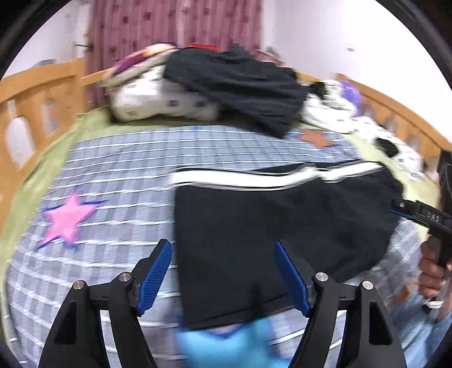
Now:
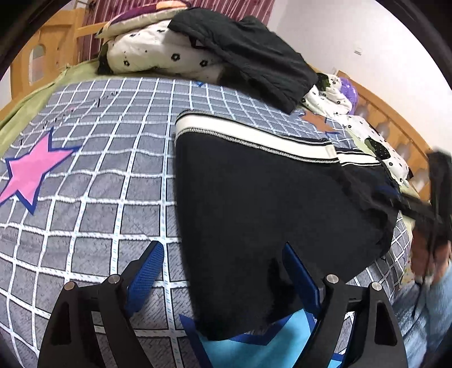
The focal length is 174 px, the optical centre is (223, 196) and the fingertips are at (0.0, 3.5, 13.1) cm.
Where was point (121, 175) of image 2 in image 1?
[132, 224]
